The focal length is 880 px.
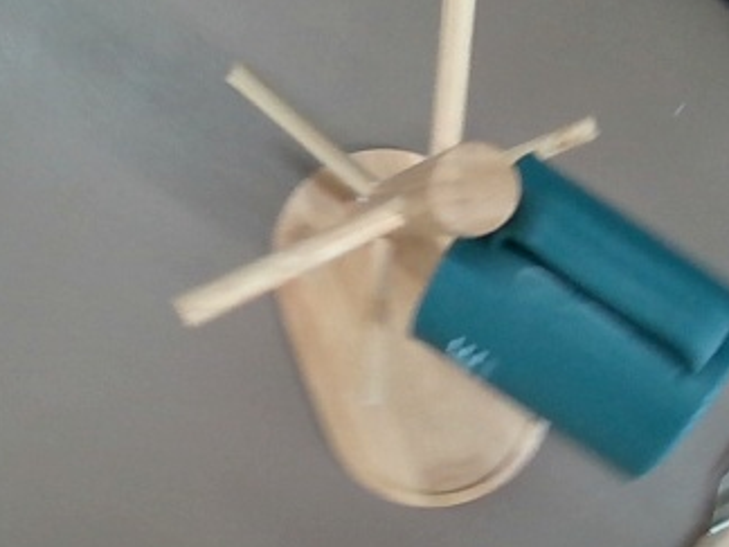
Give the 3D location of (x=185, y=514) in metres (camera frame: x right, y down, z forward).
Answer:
(-0.108, 0.146, 0.516)

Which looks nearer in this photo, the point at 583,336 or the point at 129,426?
the point at 583,336

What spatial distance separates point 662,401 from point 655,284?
3.8 centimetres

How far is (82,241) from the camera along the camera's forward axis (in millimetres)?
503

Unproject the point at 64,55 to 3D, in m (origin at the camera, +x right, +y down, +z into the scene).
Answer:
(-0.166, -0.119, 0.497)

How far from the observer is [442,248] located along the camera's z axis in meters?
0.290

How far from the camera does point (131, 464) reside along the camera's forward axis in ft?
1.677

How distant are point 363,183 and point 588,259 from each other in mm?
154

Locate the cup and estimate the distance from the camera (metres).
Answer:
(586, 338), 0.267 metres

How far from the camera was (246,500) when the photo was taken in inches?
20.45

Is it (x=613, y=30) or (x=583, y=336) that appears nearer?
(x=583, y=336)

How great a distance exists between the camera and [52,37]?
0.496m

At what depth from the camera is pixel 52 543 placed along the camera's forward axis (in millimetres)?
507

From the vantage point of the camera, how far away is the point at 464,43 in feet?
0.851

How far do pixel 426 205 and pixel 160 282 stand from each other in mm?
303

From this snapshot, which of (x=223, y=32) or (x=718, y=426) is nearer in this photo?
(x=223, y=32)

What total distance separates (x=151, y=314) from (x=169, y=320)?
0.036ft

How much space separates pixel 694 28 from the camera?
0.539 m
